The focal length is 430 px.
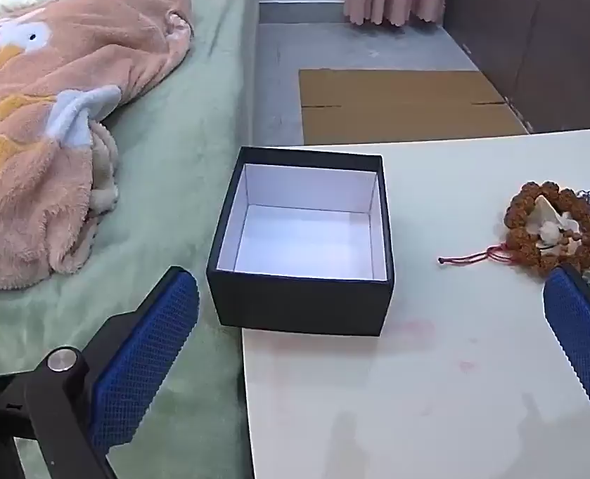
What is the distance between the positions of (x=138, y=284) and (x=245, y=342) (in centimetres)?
9.5

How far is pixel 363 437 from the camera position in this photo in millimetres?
234

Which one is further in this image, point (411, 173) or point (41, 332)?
point (411, 173)

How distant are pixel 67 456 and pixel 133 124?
446mm

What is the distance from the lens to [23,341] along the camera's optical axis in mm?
273

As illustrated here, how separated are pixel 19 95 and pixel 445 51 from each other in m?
1.61

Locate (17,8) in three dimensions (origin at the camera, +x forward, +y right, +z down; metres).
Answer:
(0.644, -0.581, -0.407)

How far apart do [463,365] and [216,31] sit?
58.8 centimetres

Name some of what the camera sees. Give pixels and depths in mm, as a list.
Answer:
- unmade bed (200,90): 505 mm

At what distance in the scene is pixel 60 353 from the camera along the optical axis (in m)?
0.08

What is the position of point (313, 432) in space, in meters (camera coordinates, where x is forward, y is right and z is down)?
(0.238, 0.007, 0.115)

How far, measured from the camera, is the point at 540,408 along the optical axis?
233 mm

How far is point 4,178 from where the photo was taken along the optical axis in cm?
28.5

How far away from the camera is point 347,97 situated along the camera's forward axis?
51.50 inches

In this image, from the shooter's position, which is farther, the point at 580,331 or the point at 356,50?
the point at 356,50

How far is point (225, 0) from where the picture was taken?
0.71 meters

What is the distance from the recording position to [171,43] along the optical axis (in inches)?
21.77

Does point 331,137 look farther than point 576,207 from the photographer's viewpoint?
Yes
